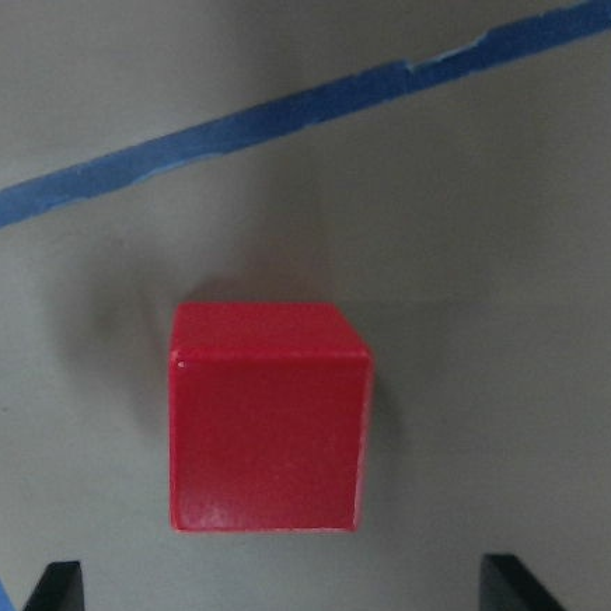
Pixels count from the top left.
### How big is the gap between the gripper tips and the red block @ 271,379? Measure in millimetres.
around 48 millimetres

